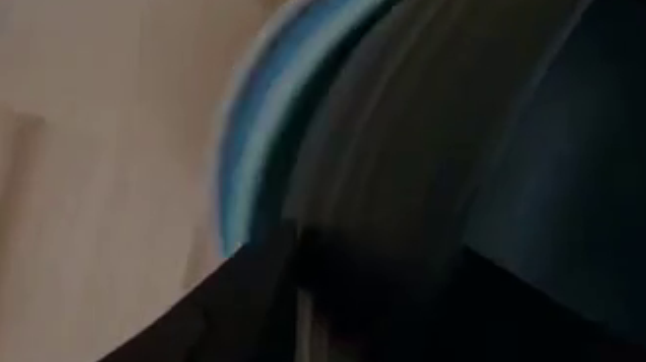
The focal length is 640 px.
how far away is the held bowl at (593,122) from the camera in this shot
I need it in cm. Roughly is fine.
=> Roughly 15 cm.
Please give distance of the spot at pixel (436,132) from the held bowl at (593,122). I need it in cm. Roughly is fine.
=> Roughly 8 cm.
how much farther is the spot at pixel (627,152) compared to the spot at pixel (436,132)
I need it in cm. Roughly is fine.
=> Roughly 7 cm.
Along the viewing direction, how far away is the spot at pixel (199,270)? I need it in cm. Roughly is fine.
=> Roughly 28 cm.
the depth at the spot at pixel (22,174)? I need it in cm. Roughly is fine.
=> Roughly 25 cm.
